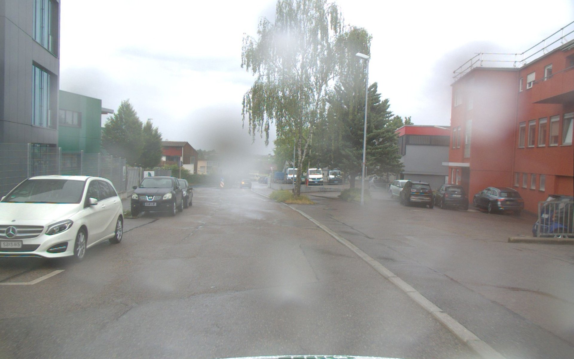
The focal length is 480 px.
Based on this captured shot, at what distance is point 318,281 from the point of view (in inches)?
296

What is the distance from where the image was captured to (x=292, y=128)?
31.5m

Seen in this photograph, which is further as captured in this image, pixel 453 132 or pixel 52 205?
pixel 453 132

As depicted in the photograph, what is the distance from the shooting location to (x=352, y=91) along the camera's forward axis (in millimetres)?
30215

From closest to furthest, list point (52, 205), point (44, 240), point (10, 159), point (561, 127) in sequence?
point (44, 240) < point (52, 205) < point (10, 159) < point (561, 127)

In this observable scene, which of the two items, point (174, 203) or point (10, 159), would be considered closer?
point (10, 159)

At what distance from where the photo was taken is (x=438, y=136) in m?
47.9

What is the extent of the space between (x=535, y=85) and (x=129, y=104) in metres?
38.4

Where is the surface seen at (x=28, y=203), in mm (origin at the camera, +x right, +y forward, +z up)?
(-4507, 8261, -433)

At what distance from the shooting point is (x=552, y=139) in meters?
29.0

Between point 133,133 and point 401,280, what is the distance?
46060 mm

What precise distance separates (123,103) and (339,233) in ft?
137

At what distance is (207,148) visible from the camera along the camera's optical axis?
69.7 meters

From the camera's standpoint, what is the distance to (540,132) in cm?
3075

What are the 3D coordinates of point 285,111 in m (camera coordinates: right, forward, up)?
(-0.38, 30.67, 3.96)

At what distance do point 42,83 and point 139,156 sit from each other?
23.6m

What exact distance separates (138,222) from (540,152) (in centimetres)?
2501

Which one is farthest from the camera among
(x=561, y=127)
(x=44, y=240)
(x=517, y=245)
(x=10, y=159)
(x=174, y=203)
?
(x=561, y=127)

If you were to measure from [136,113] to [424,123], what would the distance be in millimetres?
29440

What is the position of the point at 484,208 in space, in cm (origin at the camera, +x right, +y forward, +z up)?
(1303, 3266, -203)

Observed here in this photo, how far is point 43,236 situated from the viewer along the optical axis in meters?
8.26

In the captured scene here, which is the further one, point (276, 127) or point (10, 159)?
point (276, 127)

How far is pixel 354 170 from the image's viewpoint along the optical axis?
35.2 m
